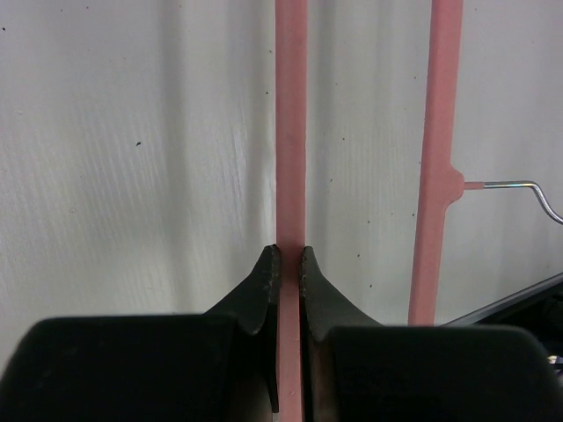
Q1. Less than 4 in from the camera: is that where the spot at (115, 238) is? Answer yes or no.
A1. No.

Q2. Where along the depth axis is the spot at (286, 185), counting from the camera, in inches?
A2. 5.6 in.

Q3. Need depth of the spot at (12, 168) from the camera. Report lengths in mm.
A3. 163 mm.

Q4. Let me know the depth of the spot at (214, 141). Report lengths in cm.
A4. 20.3 cm.

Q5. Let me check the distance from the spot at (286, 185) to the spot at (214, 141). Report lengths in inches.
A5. 3.2 in.

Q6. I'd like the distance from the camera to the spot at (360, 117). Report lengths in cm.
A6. 24.3 cm.

